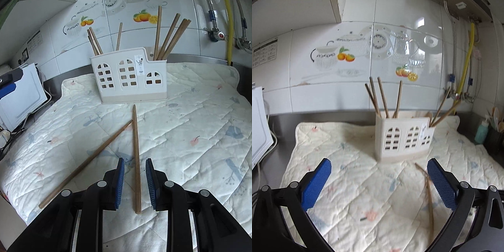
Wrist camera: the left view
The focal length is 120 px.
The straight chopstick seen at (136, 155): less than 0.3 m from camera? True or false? True.
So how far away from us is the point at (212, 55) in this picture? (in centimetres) About 29.8 cm.
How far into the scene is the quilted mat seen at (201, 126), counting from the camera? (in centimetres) About 19.4 cm.
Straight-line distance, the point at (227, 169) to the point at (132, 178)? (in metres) About 0.136 m.
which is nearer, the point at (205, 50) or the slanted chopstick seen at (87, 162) The slanted chopstick seen at (87, 162).
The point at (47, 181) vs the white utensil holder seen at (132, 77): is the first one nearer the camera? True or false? True.
